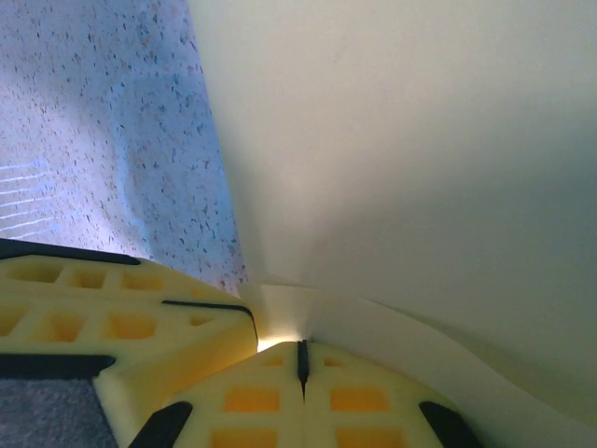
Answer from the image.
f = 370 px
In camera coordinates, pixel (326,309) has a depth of 0.085 metres.
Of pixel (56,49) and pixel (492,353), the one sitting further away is pixel (56,49).
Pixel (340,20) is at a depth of 0.063 metres.
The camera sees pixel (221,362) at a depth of 0.082 metres.
